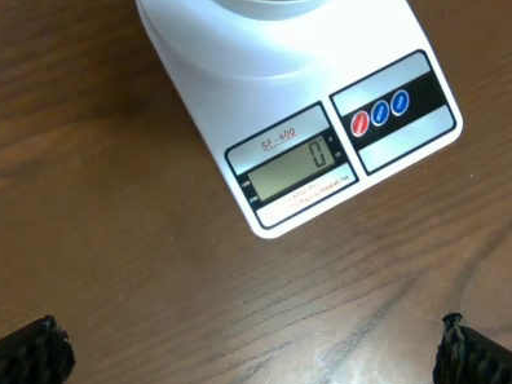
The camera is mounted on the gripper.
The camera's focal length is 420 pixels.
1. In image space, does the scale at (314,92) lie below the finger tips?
No
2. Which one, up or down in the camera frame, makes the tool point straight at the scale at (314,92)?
Up
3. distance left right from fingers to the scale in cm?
Right 3.5 centimetres
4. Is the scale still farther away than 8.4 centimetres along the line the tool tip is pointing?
Yes
